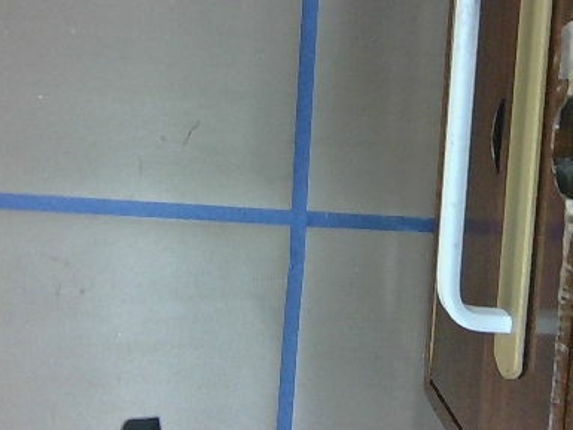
- quick check: the point at (271,34) or the drawer at pixel (466,395) closer to cam? Answer in JSON.
- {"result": "drawer at pixel (466,395)"}
- How far into the scene is the point at (21,15), counting from the camera? Report lengths in millimetres. Answer in JSON.
- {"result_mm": 417}
- In this image, is the point at (424,393) over 900 mm away from the camera? Answer in JSON.
- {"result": false}
